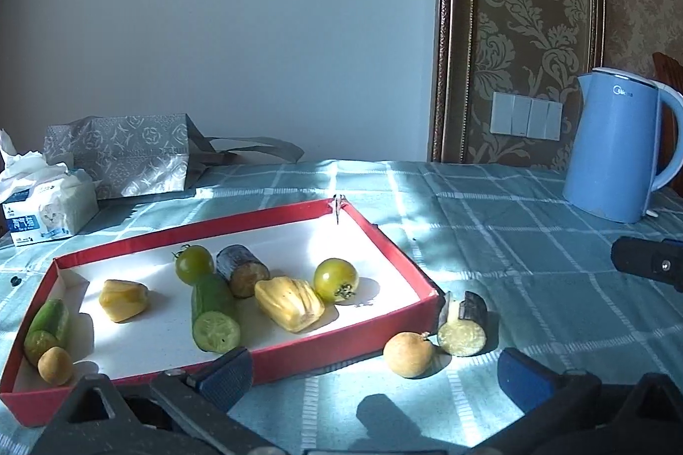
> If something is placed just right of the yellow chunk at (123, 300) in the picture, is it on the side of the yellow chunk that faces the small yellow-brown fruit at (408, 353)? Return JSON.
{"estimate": "yes"}
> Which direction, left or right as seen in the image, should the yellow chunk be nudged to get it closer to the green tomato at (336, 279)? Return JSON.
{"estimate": "right"}
